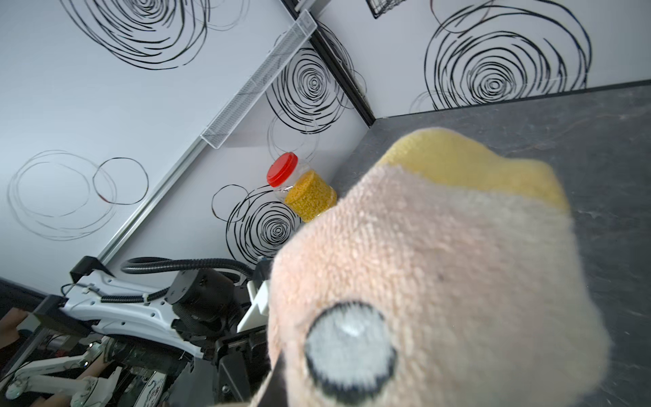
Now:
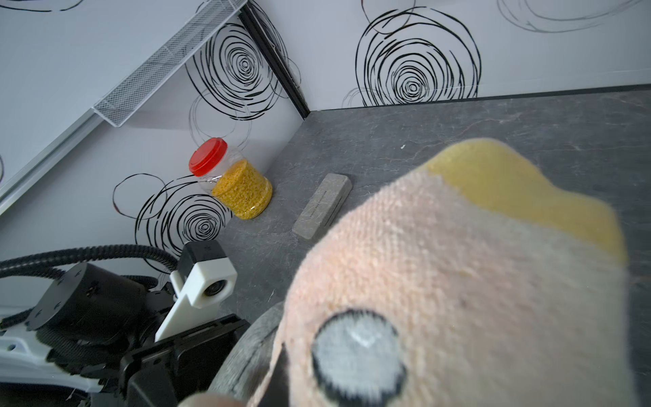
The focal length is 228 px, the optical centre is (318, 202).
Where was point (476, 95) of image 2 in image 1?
[585, 85]
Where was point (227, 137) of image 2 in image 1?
[297, 150]
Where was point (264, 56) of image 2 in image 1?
[331, 72]
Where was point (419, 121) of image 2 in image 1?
[501, 123]
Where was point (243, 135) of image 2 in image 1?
[311, 147]
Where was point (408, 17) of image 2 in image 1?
[487, 11]
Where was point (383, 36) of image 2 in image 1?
[457, 35]
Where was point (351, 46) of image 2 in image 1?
[419, 51]
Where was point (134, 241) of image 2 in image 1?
[225, 241]
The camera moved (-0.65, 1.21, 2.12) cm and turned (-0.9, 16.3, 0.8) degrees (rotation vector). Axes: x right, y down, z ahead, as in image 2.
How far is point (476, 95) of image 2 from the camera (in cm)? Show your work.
Same point in image 1: (585, 85)
Lens distortion: small, but non-square pixels can throw off triangulation
Depth by eye: about 51.1 cm
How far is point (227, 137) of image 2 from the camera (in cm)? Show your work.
Same point in image 1: (297, 150)
Lens distortion: small
Corrected for the turn = (297, 150) rotated by (0.9, -16.3, -0.8) degrees = (227, 143)
Disparity in y = 143 - 137 = 6 px, too small to triangulate
Depth by eye: about 73.7 cm
